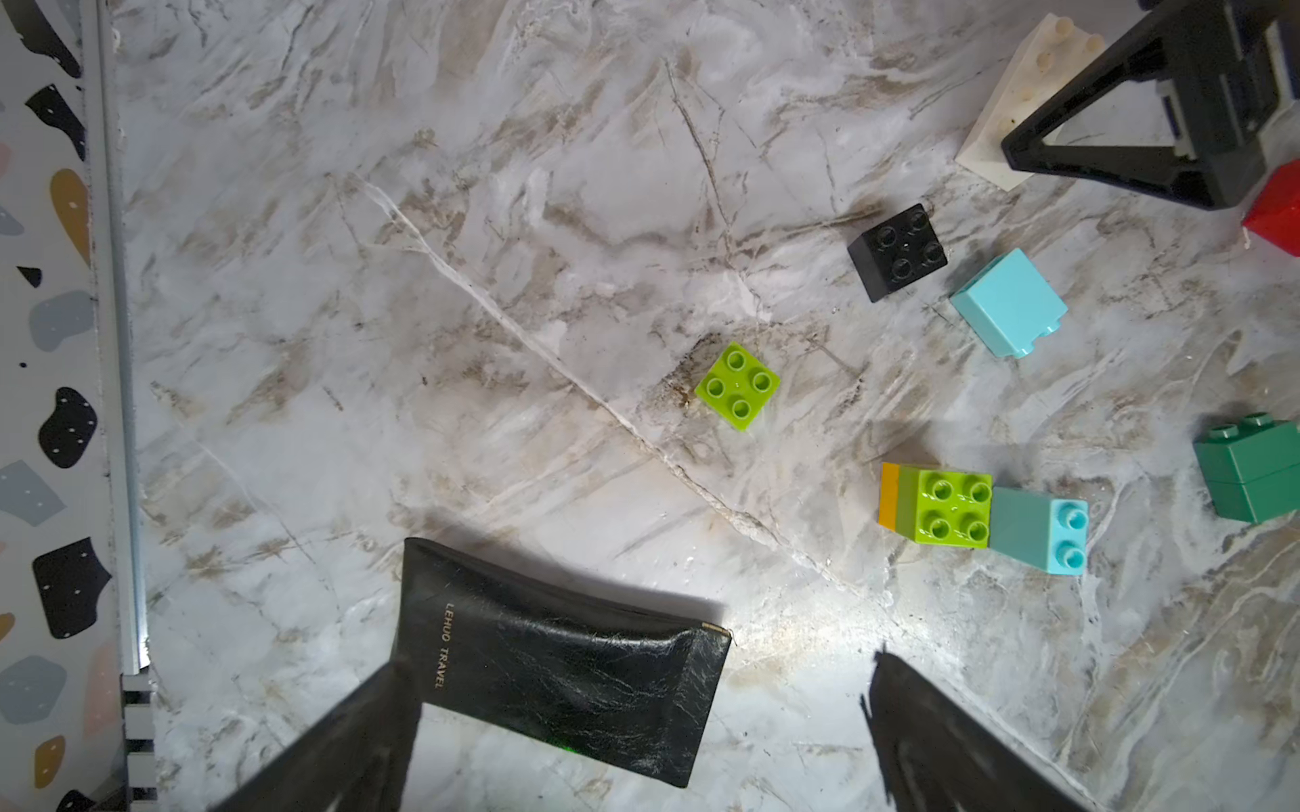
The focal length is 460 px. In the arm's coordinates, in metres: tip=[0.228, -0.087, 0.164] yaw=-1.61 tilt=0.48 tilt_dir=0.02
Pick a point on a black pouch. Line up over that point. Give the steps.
Black pouch: pixel (562, 675)
Spot straight below the gripper: (652, 523)
Gap right in the picture: about -0.046 m
Gap up in the picture: about -0.071 m
Picture right, in the arm's axes = (cos(yaw), sin(yaw)) = (cos(-1.61), sin(-1.61)) = (-0.039, -0.999)
Picture up, in the arm's axes = (-sin(yaw), cos(yaw)) = (0.999, -0.039)
Move = gap right * picture right + gap up * picture up = -0.046 * (-0.039, -0.999) + (-0.071) * (0.999, -0.039) = (-0.069, 0.049) m
New position = tip + move = (0.228, -0.087) + (-0.069, 0.049) = (0.159, -0.038) m
Distance to move = sqrt((-0.069)^2 + 0.049^2) = 0.085 m
Already lined up (within 0.02 m)? 0.085 >= 0.02, so no
